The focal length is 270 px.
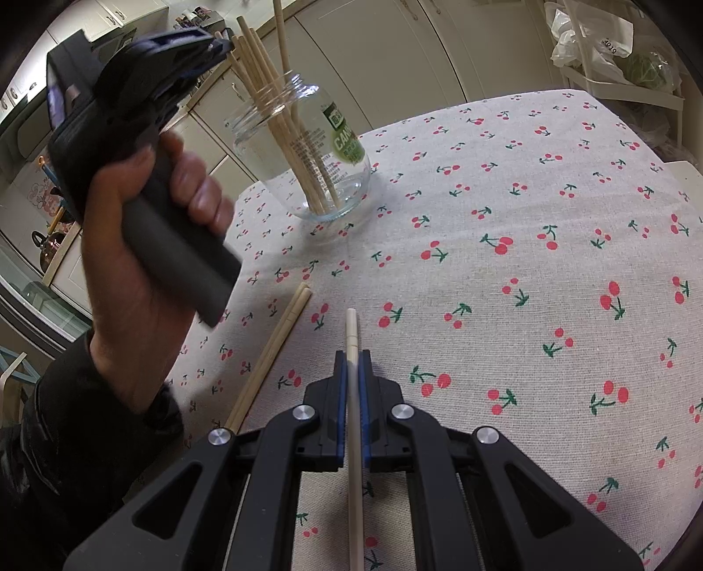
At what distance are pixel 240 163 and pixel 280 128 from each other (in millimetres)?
1348

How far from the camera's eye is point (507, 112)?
6.99 inches

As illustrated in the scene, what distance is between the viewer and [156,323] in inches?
4.75

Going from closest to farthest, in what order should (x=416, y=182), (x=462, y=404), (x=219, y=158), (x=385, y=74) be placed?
1. (x=462, y=404)
2. (x=416, y=182)
3. (x=385, y=74)
4. (x=219, y=158)

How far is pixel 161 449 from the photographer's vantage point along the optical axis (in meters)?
0.168

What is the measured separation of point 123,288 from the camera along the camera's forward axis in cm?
9.5

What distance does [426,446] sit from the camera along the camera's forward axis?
0.199 feet

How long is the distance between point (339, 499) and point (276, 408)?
6.4cm

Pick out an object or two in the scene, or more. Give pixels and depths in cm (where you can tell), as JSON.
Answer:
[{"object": "clear glass jar", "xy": [307, 149]}, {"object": "cherry-print tablecloth", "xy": [505, 263], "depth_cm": 11.7}, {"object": "pale chopstick", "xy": [352, 343], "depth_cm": 13.3}]

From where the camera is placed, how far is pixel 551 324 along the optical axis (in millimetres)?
91

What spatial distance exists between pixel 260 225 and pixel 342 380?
244 mm

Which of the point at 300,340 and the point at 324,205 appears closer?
the point at 300,340

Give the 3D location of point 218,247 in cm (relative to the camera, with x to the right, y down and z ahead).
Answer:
(-7.1, -2.5, 12.8)

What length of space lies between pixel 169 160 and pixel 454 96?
2.958ft

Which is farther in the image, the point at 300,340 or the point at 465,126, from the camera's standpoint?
the point at 465,126

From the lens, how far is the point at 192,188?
0.113m

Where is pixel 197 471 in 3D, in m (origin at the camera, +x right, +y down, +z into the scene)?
(-0.041, 0.046, 0.050)

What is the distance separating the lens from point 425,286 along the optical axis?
136mm
